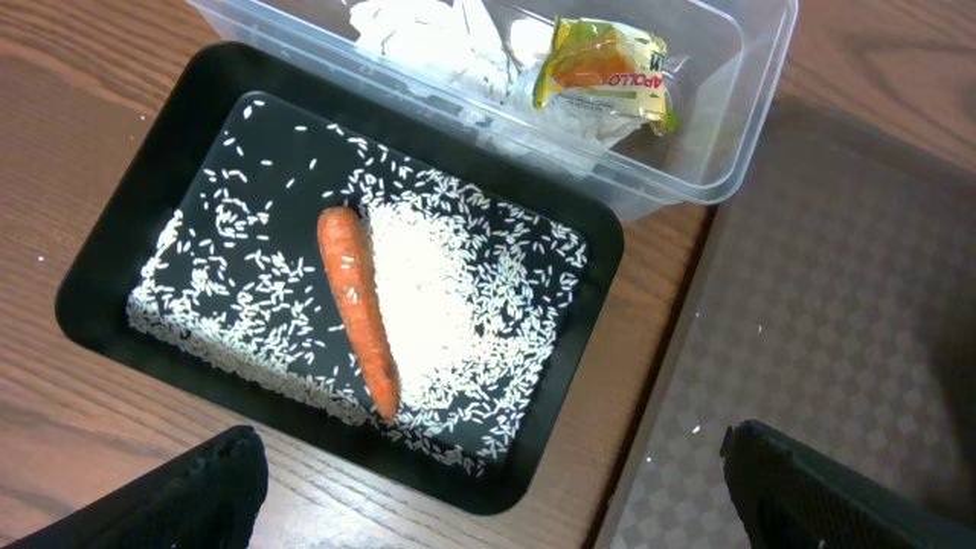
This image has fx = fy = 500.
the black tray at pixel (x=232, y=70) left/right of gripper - Left
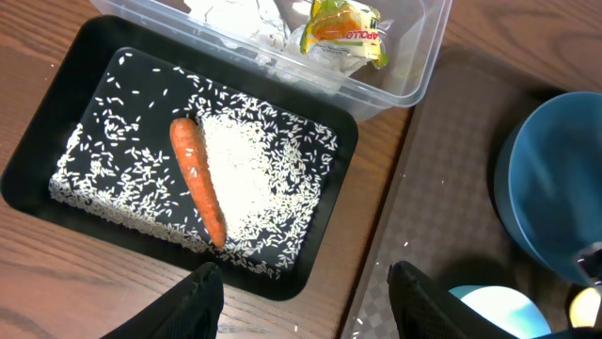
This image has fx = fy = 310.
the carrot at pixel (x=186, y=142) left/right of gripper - Left
